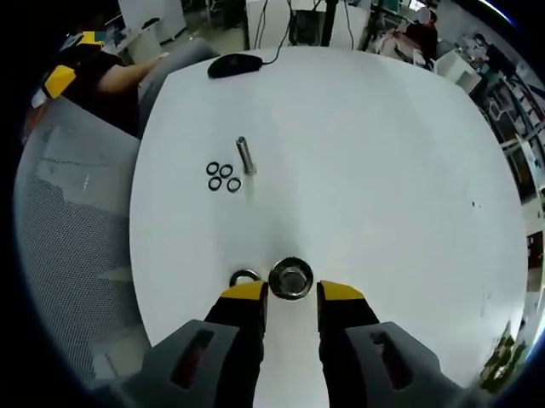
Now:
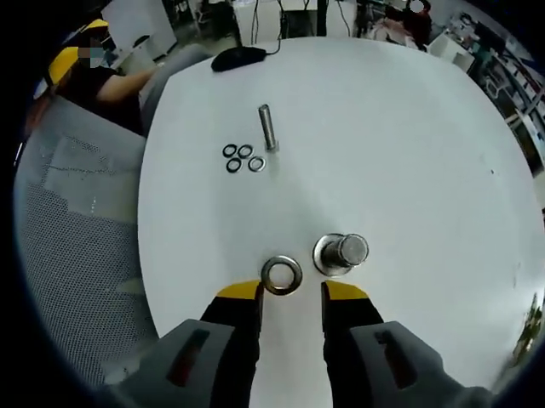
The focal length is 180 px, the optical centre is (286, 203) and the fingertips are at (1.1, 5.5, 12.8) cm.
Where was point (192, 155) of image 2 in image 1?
[180, 166]
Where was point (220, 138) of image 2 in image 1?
[206, 153]
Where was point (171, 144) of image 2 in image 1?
[163, 152]
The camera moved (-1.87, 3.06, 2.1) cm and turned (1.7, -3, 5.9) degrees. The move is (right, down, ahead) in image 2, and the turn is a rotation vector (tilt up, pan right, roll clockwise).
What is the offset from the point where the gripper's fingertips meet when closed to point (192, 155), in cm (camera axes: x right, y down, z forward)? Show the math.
Same point in image 1: (180, 166)
Lens distortion: too large to triangulate
Depth by eye ≈ 19.3 cm
Right of the camera ≈ -11.5 cm
Down from the camera ≈ -5.9 cm
From the fingertips = (right, down, depth) - fingertips = (-11.5, -5.9, 19.3) - (1.1, 5.5, 12.8) = (-12.6, -11.4, 6.5) cm
Would closing now pinch that exact spot? no
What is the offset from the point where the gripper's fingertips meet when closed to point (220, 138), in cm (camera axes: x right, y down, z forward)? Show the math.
Same point in image 1: (206, 153)
Lens distortion: too large to triangulate
Depth by eye ≈ 19.7 cm
Right of the camera ≈ -8.0 cm
Down from the camera ≈ -7.9 cm
From the fingertips = (right, down, depth) - fingertips = (-8.0, -7.9, 19.7) - (1.1, 5.5, 12.8) = (-9.1, -13.4, 6.9) cm
Would closing now pinch that exact spot? no
